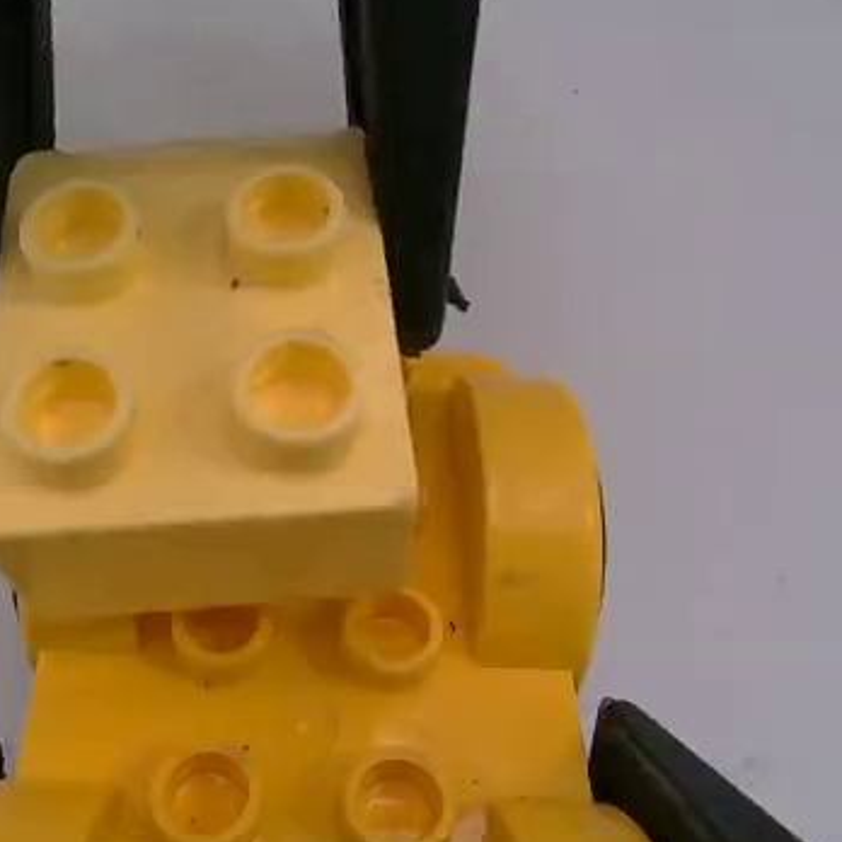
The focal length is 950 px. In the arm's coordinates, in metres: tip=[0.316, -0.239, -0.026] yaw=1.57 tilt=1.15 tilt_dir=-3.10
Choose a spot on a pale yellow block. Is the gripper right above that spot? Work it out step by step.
Pale yellow block: at (192, 337)
Going straight down, the gripper lands at: (294, 760)
Offset right in the picture ~ -0.006 m
Offset up in the picture ~ 0.020 m
Picture right, in the arm's axes = (cos(yaw), sin(yaw)) = (cos(1.57), sin(1.57)) = (0.001, 1.000)
Picture up, in the arm's axes = (-sin(yaw), cos(yaw)) = (-1.000, 0.001)
Move = offset right * picture right + offset up * picture up = -0.006 * (0.001, 1.000) + 0.020 * (-1.000, 0.001) = (-0.020, -0.006) m
Goal = tip + move = (0.316, -0.239) + (-0.020, -0.006) = (0.296, -0.245) m
Distance to move = sqrt((-0.020)**2 + (-0.006)**2) = 0.021 m
Lined up (within 0.02 m)? 0.021 >= 0.02, so no
